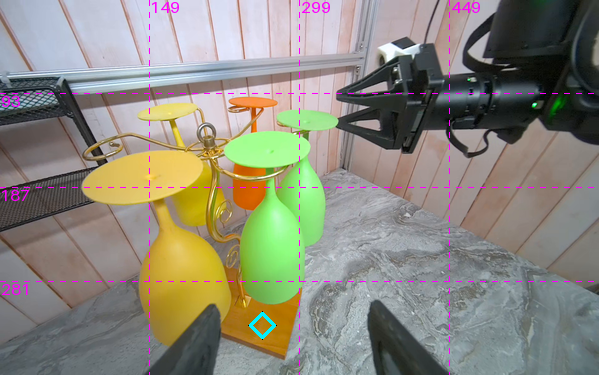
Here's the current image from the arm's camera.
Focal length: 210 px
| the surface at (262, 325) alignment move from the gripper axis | 0.06 m to the left, then 0.28 m down |
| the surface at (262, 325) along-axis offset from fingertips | 0.17 m |
